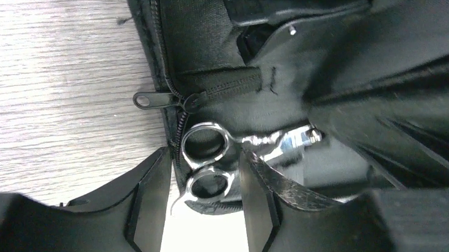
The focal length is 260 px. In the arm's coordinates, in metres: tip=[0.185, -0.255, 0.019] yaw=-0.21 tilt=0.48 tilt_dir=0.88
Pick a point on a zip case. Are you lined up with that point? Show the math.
Zip case: at (206, 24)
Going straight down, the gripper lands at: (201, 150)
Offset right in the picture ~ 0.003 m
Offset up in the picture ~ 0.069 m
Picture right, in the arm's axes = (cos(yaw), sin(yaw)) = (cos(-0.21), sin(-0.21)) = (0.978, -0.208)
Picture up, in the arm's axes = (-sin(yaw), cos(yaw)) = (0.208, 0.978)
Move = offset right * picture right + offset up * picture up = 0.003 * (0.978, -0.208) + 0.069 * (0.208, 0.978) = (0.017, 0.067) m
Goal = tip + move = (0.185, -0.255) + (0.017, 0.067) = (0.202, -0.188) m
Length of the move = sqrt(0.017**2 + 0.067**2) = 0.069 m
Lined up (within 0.02 m)? 0.069 >= 0.02, so no
